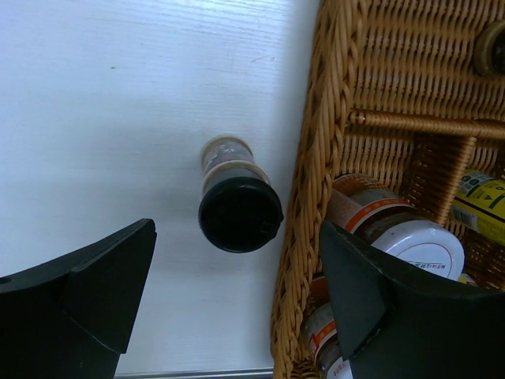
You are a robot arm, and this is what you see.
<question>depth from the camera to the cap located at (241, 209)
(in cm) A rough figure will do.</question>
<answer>Looks like 15 cm.</answer>
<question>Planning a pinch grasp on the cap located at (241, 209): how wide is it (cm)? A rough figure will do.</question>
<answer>Something like 4 cm.</answer>
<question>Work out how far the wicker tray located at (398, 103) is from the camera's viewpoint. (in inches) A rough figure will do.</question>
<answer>Estimated at 9 in.</answer>
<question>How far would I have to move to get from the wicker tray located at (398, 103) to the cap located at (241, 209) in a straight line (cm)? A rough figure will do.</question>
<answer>About 17 cm apart.</answer>
